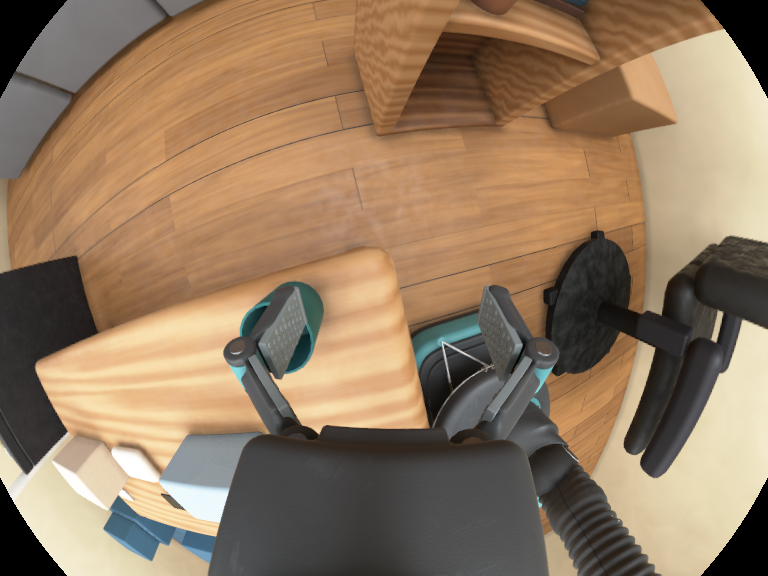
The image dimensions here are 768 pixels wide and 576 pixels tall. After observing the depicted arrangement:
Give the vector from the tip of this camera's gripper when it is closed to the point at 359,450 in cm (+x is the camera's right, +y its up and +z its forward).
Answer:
(-0.9, -2.8, -8.7)

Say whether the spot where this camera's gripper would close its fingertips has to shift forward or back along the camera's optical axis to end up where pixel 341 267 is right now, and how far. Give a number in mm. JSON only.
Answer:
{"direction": "forward", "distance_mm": 171}

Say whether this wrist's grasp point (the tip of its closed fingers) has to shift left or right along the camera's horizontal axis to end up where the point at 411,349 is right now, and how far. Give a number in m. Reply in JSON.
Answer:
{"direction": "right", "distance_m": 0.035}

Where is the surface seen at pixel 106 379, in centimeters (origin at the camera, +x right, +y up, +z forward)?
(-57.0, -18.8, 28.1)

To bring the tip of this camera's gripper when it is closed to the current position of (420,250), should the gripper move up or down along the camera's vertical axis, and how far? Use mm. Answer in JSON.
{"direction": "up", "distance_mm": 123}

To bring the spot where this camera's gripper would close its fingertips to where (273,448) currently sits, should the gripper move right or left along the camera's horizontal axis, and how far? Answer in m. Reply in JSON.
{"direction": "left", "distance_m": 0.029}

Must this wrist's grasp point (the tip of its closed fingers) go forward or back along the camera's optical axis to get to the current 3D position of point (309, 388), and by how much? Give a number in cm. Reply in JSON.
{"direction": "forward", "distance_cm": 19.6}

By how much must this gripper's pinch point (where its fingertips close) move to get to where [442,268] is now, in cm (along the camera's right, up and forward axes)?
(18.1, 7.0, 66.5)

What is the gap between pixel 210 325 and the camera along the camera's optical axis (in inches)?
11.61

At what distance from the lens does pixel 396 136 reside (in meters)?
0.693

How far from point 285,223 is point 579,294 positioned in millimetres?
1099

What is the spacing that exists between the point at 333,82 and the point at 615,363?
6.503 ft

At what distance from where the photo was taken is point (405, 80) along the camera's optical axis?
0.370 meters

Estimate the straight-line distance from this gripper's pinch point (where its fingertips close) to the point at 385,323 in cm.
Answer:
19.2

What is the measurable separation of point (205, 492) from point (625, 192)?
70.41 inches

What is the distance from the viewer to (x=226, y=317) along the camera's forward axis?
29.6 cm

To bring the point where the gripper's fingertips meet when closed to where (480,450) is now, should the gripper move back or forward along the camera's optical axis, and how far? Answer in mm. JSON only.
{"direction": "back", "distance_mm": 89}

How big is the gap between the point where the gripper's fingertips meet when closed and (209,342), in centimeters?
30.5

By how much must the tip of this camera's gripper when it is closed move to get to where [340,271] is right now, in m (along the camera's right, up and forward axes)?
(-0.056, 0.028, 0.170)

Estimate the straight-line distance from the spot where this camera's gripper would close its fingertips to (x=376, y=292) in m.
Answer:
0.179
